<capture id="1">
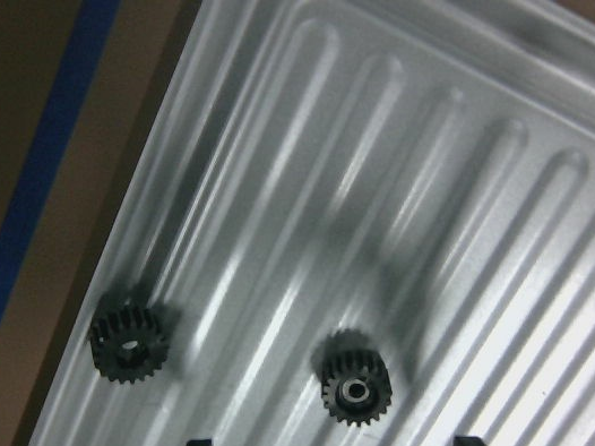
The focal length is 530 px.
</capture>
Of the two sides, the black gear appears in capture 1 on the left.
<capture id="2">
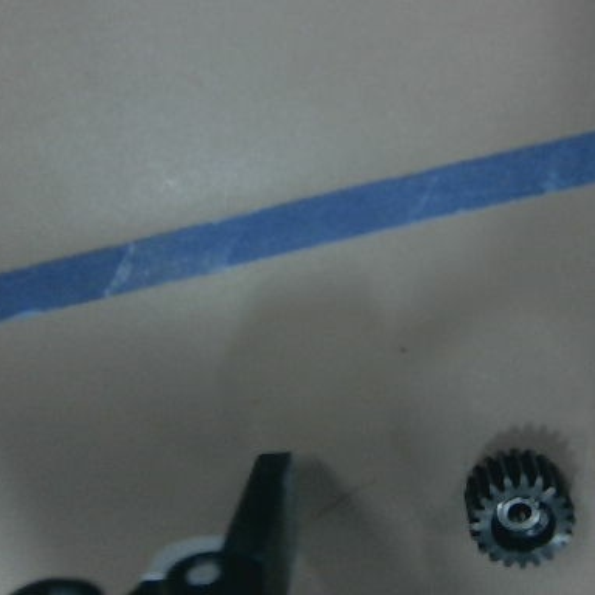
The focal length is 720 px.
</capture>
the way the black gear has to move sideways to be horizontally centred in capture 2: left.
